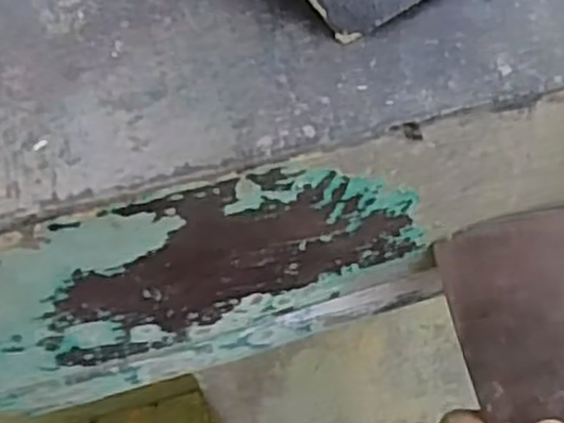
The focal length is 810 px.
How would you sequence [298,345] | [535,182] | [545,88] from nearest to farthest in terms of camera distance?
[545,88] → [535,182] → [298,345]

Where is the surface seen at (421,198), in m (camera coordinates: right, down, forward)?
(0.037, -0.004, 0.212)

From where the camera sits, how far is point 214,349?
255 mm

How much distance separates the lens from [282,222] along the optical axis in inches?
8.13

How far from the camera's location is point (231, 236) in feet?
0.680

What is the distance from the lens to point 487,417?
233 mm

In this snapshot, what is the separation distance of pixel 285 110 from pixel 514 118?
5.7cm

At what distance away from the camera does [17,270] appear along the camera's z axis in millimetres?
201

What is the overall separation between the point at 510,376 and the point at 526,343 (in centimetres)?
1.1

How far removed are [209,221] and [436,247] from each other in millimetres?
68

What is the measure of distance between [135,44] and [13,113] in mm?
36

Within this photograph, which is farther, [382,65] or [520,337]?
[520,337]

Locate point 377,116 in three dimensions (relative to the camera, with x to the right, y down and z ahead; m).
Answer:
(0.023, -0.023, 0.192)

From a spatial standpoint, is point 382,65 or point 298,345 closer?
point 382,65

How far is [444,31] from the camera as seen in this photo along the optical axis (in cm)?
20.6

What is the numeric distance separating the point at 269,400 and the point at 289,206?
19.0 cm

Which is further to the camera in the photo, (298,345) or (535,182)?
(298,345)

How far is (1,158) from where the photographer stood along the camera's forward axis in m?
0.200

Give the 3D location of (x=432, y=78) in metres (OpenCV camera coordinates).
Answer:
(0.038, -0.033, 0.196)

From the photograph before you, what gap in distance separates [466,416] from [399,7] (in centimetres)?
11.8

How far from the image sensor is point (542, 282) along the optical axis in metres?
0.225

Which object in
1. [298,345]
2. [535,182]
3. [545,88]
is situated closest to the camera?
[545,88]

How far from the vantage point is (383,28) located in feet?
0.685
